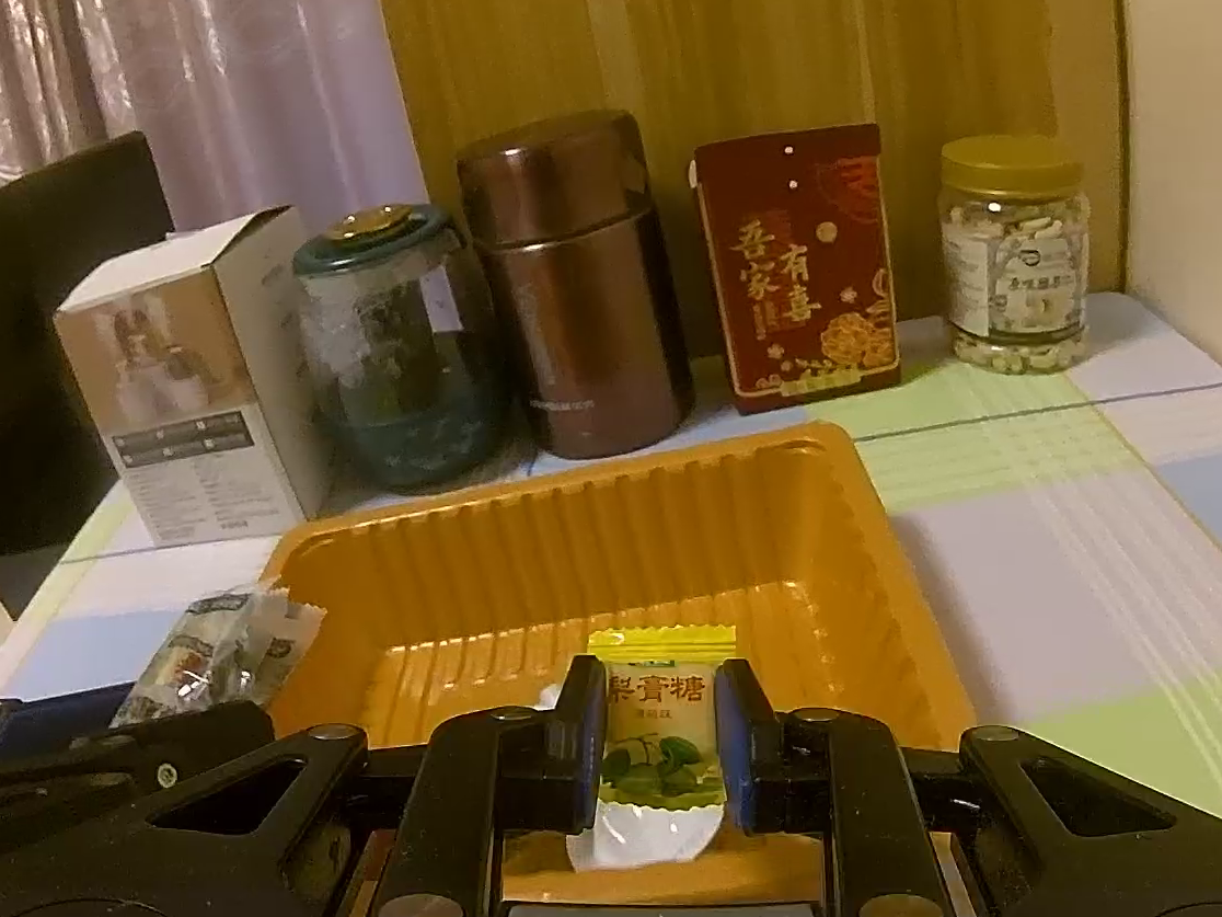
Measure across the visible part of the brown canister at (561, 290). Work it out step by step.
Physical size ≈ 10.4 cm
Opposite edges: (495, 306), (668, 267)
Size in pixels = √((668 − 495)² + (306 − 267)²) = 177 px
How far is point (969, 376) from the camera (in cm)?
50.1
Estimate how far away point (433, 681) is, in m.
0.36
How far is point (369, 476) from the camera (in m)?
0.51
